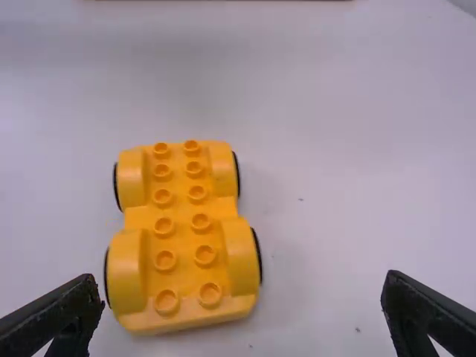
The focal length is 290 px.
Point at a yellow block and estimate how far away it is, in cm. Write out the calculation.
Location: (182, 268)
Opposite edges: (111, 242), (251, 229)
Span in pixels = √((251 - 111)² + (242 - 229)²) = 141 px
Physical span ≈ 5.6 cm
Depth = focal length · physical span / span in pixels = 290 · 5.6 / 141 = 11.5 cm
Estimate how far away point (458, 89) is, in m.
0.26
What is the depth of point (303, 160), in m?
0.19
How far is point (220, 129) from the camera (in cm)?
20.4
